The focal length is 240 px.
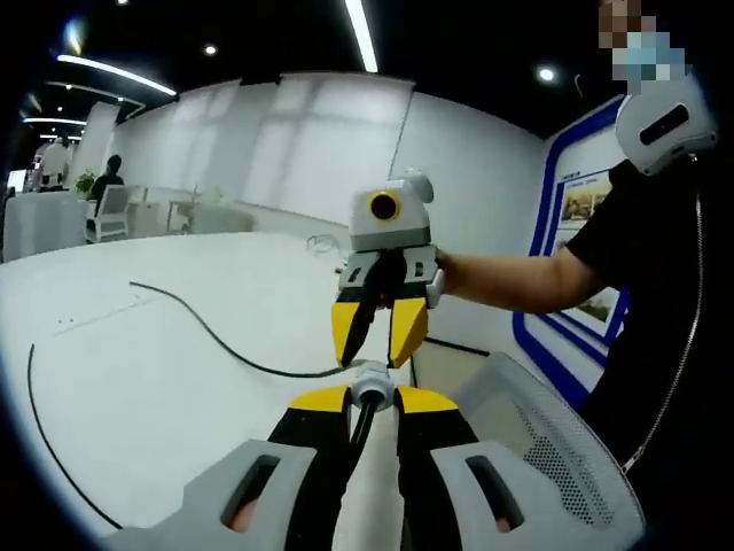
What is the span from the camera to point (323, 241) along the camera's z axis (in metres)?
1.897

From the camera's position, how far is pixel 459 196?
2364 millimetres

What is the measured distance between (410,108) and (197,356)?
291.7 centimetres

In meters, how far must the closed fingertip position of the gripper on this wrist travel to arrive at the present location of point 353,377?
0.307

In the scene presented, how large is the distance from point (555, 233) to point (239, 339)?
2.504m

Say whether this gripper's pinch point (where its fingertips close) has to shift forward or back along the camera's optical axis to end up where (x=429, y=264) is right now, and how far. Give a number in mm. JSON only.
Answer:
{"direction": "forward", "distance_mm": 85}

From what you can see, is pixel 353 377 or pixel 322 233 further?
pixel 322 233

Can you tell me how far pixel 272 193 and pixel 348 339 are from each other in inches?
114.70

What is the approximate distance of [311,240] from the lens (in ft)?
5.479

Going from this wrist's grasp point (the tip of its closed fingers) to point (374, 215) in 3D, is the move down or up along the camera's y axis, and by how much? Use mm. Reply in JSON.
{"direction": "up", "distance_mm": 116}

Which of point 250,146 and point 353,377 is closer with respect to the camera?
point 353,377

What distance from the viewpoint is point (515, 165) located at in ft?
7.155

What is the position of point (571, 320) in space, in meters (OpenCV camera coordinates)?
(1.369, 0.291, 1.223)

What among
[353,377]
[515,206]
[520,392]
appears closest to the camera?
[520,392]

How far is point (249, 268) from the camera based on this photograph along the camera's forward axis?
82.4 centimetres

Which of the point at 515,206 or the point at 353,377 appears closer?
the point at 353,377

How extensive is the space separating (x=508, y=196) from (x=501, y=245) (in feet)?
1.809

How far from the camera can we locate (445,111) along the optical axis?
220.0cm

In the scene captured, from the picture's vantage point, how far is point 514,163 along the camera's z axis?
2178 mm

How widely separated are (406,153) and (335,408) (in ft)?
8.849

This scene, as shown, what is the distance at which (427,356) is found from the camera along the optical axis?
2326 mm

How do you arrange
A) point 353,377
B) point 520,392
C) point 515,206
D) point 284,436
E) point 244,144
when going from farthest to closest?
point 244,144
point 515,206
point 353,377
point 520,392
point 284,436

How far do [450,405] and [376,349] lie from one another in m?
0.443

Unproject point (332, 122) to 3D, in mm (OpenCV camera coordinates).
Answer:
(-458, -1810, 2379)

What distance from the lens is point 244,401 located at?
10.29 inches

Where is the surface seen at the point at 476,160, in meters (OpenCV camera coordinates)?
(1.149, -1.291, 2.256)

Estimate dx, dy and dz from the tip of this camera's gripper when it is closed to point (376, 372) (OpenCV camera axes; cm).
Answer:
(-0.1, -0.9, 0.4)
